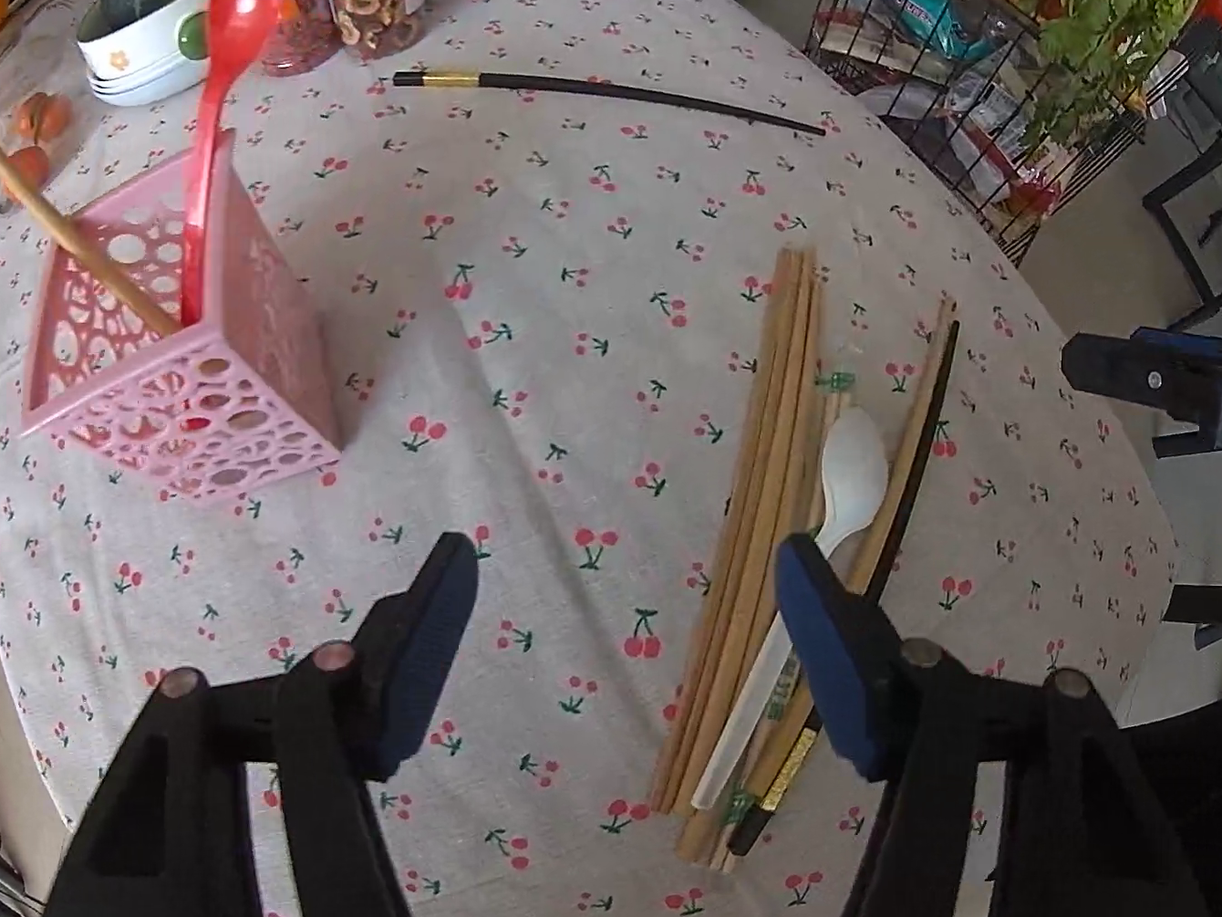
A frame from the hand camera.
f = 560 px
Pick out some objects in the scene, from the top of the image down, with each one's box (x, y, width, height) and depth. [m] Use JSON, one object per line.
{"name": "wooden chopstick", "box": [745, 298, 213, 515], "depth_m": 0.154}
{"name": "black chopstick", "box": [729, 318, 231, 539], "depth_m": 0.146}
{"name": "wooden chopstick", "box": [709, 391, 139, 478], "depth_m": 0.199}
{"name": "white plastic spoon", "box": [691, 407, 197, 403], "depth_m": 0.191}

